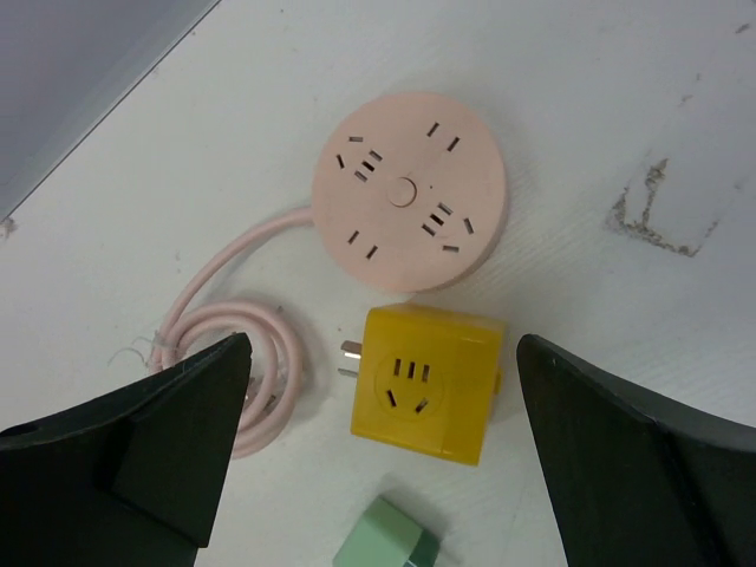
<question>So the gripper opens to 5 centimetres. Is the pale-pink round disc socket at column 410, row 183 too wide for it?</question>
<answer>yep</answer>
<question>Measured from the camera's view, what's the offset of the yellow cube plug at column 429, row 378 from the green plug at column 386, row 538 in left/right, up/down and forward/back?</question>
<answer>1.8 centimetres to the right, 9.1 centimetres up, 4.2 centimetres back</answer>
<question>Please state how far the green plug at column 386, row 538 has to travel left/right, up/down and forward/back, in directions relative to the camera, to get to the pale-pink round disc socket at column 410, row 183.</question>
<answer>1.2 centimetres to the right, 18.1 centimetres up, 1.0 centimetres back</answer>
